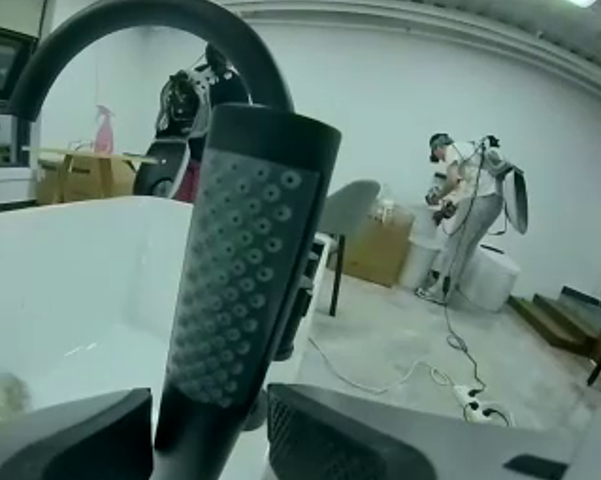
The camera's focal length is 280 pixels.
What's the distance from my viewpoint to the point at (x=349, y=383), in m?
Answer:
It's roughly 1.180 metres from the lens.
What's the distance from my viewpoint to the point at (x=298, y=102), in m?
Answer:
The depth is 3.077 metres.
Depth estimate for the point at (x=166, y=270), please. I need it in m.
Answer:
Estimated at 0.932 metres.
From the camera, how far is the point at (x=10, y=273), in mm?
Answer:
I'd estimate 448 millimetres.
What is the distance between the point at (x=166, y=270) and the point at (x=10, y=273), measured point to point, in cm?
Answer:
I'd say 53.0 centimetres.
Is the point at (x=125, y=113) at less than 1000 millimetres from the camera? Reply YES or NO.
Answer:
NO
